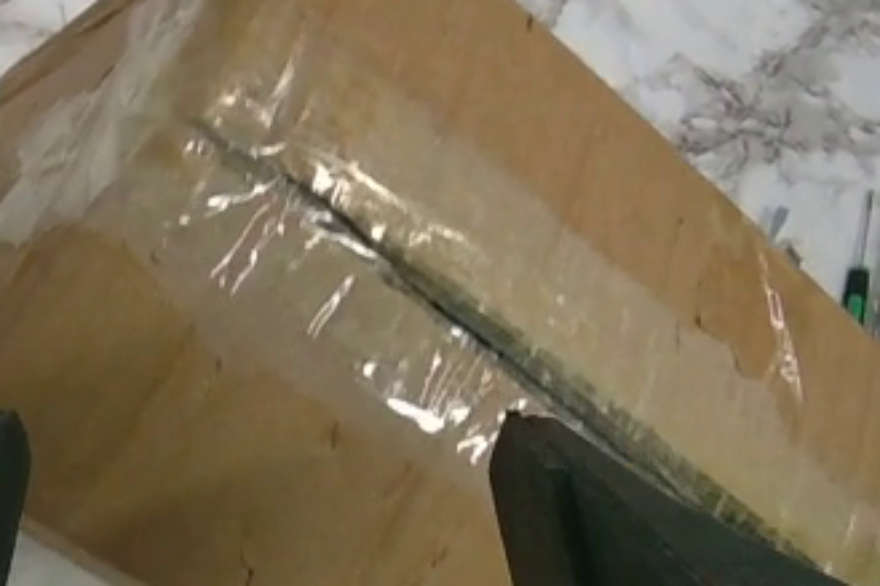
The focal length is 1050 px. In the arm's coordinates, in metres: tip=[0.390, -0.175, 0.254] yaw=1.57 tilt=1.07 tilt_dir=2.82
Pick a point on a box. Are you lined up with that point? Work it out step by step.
Box: pixel (306, 212)
Where the gripper would land if lowered vertically: (180, 434)
Gap right in the picture ≈ 0.021 m
Gap up in the picture ≈ 0.039 m
Picture right, in the arm's axes = (cos(yaw), sin(yaw)) = (cos(1.57), sin(1.57)) = (0.001, 1.000)
Picture up, in the arm's axes = (-sin(yaw), cos(yaw)) = (-1.000, 0.001)
Move = gap right * picture right + gap up * picture up = 0.021 * (0.001, 1.000) + 0.039 * (-1.000, 0.001) = (-0.039, 0.021) m
Target = tip + move = (0.390, -0.175) + (-0.039, 0.021) = (0.351, -0.154) m
Distance to move = sqrt((-0.039)^2 + 0.021^2) = 0.044 m
Lined up (within 0.02 m)? 0.044 >= 0.02, so no
